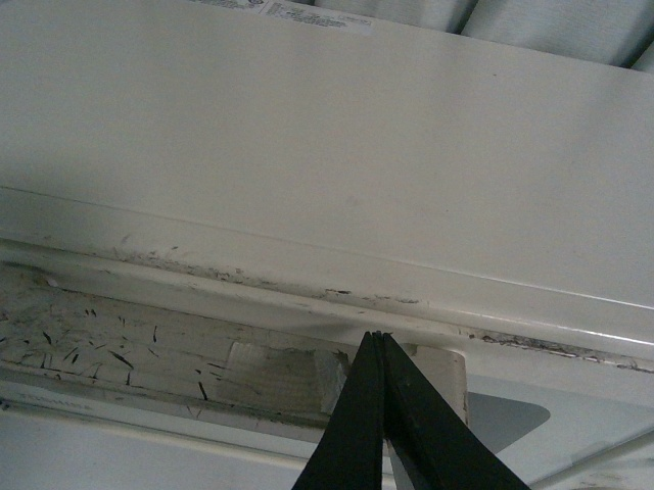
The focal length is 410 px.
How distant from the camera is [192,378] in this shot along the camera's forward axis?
0.314 feet

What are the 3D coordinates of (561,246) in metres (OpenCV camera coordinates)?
(0.066, -0.001, 0.114)

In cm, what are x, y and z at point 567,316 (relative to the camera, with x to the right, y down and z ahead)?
(5.8, 1.6, 9.7)

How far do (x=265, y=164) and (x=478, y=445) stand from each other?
9.1 centimetres

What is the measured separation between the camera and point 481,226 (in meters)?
0.115

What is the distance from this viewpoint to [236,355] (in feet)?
0.330

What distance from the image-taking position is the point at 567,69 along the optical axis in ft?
0.682

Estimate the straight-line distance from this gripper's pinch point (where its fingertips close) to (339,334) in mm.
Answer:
5

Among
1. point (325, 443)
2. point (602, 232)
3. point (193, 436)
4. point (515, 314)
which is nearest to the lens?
point (325, 443)

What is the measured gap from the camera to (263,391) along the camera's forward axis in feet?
0.317

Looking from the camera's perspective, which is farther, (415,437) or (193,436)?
(193,436)

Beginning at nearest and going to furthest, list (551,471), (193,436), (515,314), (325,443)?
(325,443)
(515,314)
(551,471)
(193,436)

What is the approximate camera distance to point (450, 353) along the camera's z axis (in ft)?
0.335

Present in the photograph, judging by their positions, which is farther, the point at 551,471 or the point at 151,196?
the point at 551,471

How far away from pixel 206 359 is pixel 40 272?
0.158ft

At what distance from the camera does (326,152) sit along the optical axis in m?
0.130

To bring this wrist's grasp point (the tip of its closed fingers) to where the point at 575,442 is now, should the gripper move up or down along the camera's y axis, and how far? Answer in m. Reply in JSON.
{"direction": "down", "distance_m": 0.049}

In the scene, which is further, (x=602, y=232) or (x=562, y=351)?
(x=602, y=232)

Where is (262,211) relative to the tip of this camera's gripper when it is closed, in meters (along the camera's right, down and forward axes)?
(-0.025, -0.033, 0.008)

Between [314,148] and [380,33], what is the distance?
11.9 cm

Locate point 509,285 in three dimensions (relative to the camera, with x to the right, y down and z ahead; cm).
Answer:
(4.5, 0.9, 10.1)

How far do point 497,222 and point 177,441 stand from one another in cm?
20.1

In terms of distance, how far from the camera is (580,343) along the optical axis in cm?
9.8

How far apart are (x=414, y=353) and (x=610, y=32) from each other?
0.227 metres

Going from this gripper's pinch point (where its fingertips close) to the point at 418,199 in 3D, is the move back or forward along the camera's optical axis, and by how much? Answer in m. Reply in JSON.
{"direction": "forward", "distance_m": 0.019}

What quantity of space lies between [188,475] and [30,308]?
0.589ft

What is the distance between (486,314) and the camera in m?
0.096
